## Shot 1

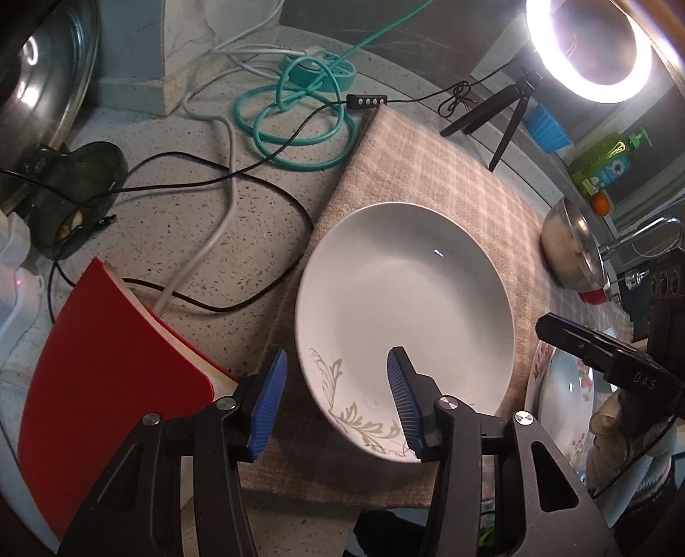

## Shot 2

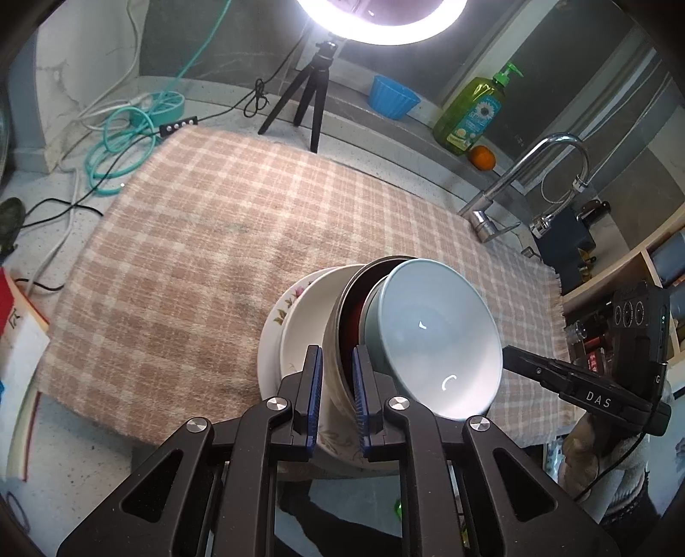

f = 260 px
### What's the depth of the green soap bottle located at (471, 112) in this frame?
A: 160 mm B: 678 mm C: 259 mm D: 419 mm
D

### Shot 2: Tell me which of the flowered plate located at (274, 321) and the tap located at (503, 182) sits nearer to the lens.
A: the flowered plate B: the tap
A

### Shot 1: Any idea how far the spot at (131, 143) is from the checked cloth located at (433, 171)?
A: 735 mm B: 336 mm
B

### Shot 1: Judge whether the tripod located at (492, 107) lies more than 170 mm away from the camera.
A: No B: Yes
B

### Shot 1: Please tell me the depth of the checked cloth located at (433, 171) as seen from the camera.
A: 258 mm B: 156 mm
A

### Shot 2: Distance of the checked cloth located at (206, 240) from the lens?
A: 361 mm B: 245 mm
B

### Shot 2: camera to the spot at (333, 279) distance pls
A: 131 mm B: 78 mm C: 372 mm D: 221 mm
D

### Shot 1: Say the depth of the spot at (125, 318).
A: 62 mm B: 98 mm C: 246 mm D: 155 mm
B

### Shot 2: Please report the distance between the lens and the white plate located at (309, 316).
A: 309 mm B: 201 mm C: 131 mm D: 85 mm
B

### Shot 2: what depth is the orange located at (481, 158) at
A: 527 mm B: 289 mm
A

